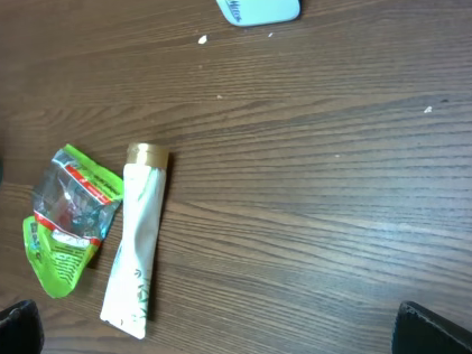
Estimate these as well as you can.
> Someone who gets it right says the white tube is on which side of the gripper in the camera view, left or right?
left
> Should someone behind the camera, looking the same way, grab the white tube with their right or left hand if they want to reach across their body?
right
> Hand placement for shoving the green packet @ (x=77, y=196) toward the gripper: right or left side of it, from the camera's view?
left
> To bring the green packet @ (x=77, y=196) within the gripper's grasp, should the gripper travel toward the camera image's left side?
yes
